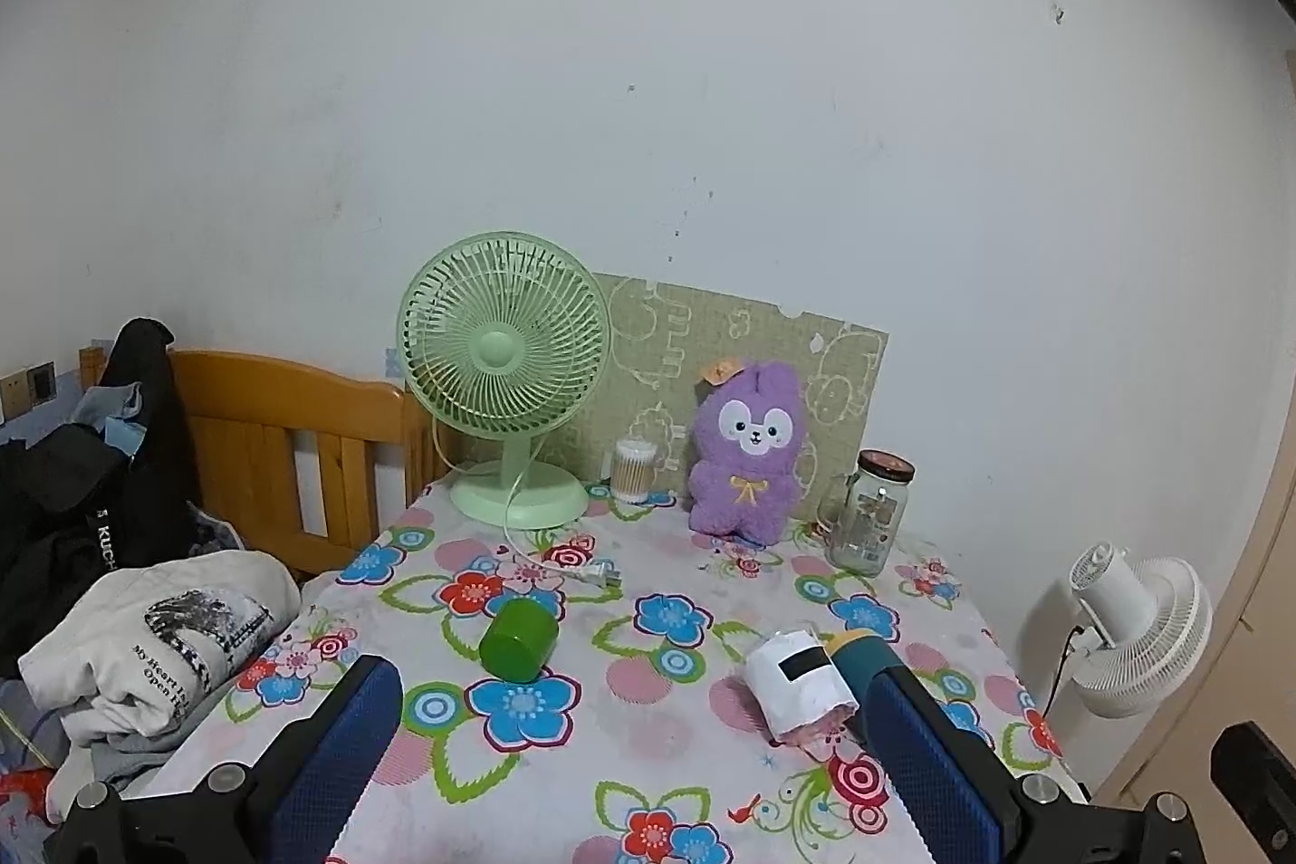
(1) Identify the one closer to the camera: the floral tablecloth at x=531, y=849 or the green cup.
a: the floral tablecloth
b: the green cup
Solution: a
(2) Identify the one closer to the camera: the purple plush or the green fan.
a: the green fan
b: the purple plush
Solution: a
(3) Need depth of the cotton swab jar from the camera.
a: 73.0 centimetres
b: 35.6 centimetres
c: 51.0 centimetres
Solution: a
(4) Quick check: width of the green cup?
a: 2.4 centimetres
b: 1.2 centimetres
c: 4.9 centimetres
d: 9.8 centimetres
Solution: c
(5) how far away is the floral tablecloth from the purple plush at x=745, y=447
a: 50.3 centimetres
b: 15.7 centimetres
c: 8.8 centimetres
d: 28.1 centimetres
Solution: a
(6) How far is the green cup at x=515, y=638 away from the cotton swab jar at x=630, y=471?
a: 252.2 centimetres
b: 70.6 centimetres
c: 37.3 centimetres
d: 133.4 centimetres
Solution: c
